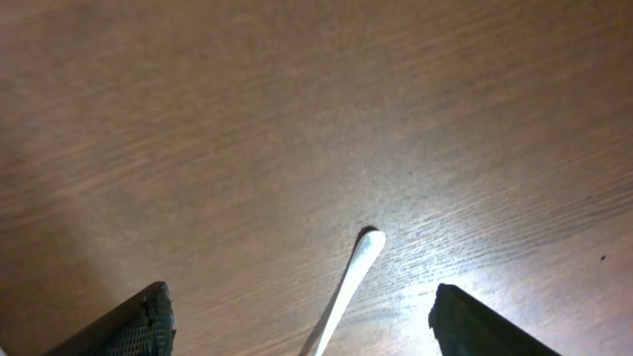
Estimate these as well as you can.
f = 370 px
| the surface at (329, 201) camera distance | 25.2 centimetres |
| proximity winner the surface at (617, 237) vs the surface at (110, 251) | The surface at (110, 251) |
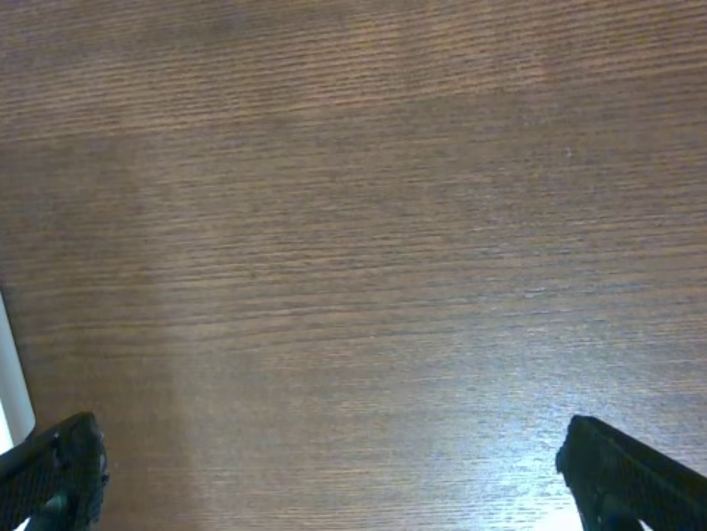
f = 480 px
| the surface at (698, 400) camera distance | 22.2 centimetres |
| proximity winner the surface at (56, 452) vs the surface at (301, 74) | The surface at (56, 452) |
